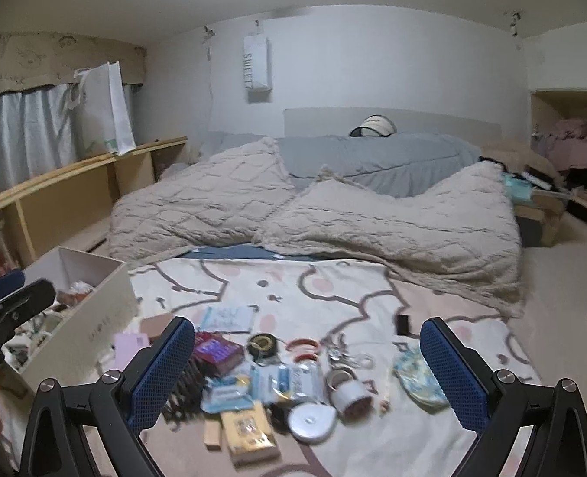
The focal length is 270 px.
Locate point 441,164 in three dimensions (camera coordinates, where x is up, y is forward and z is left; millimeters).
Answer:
(275, 852, -541)

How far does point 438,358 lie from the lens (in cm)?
8.3

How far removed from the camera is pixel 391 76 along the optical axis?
3.462 feet

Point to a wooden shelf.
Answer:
(68, 187)

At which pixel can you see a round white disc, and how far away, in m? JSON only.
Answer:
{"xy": [311, 421], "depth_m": 0.257}

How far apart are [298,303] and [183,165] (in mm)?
818

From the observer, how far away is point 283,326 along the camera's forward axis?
44.0cm

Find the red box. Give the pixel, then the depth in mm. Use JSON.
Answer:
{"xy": [218, 352], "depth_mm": 333}

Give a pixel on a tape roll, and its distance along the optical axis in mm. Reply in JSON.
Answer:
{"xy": [350, 393], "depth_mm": 263}

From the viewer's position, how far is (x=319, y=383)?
0.309 meters

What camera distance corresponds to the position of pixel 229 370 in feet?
1.069

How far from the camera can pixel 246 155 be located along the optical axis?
2.959 ft

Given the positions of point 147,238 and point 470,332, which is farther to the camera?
point 147,238

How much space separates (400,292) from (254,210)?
1.654 ft

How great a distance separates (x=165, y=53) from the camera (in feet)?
3.751

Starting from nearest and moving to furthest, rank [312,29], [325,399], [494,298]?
[325,399] < [494,298] < [312,29]

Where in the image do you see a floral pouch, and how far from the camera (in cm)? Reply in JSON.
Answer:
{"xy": [419, 378], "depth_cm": 29.2}

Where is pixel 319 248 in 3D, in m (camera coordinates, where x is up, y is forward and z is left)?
(-0.022, 0.626, -0.061)

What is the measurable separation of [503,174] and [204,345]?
0.851m

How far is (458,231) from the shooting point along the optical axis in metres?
0.492

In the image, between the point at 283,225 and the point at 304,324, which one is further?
the point at 283,225

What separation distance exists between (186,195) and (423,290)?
718mm
